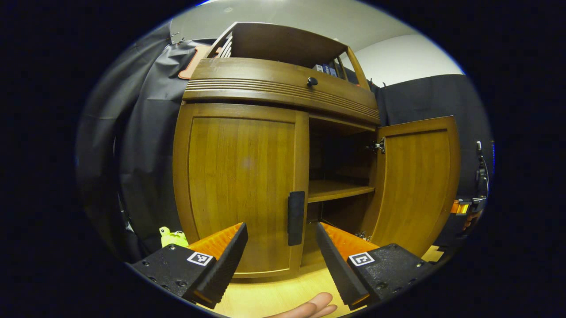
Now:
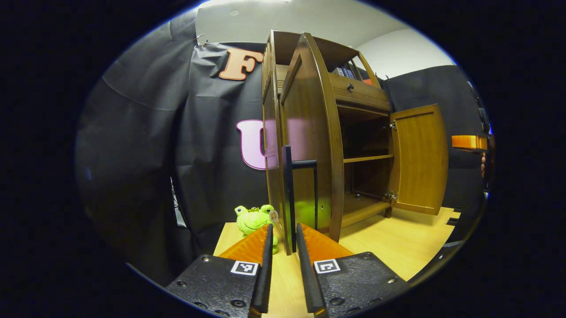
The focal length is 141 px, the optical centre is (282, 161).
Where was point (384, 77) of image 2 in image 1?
[380, 85]
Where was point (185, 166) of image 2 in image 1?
[126, 175]
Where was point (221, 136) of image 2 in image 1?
[164, 144]
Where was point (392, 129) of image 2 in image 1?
[379, 151]
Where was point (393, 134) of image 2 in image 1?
[379, 158]
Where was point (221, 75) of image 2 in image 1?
[180, 74]
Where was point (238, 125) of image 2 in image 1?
hidden
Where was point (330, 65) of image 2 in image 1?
[313, 62]
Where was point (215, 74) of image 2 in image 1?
[174, 74]
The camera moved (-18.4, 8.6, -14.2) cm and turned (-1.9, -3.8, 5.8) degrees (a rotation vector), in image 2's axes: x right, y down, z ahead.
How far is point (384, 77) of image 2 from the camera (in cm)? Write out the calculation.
Same point in image 1: (380, 85)
Lens distortion: too large to triangulate
Estimated depth ≈ 94.8 cm
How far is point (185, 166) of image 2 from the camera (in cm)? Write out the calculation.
Same point in image 1: (126, 175)
Lens distortion: too large to triangulate
Estimated depth ≈ 45.0 cm
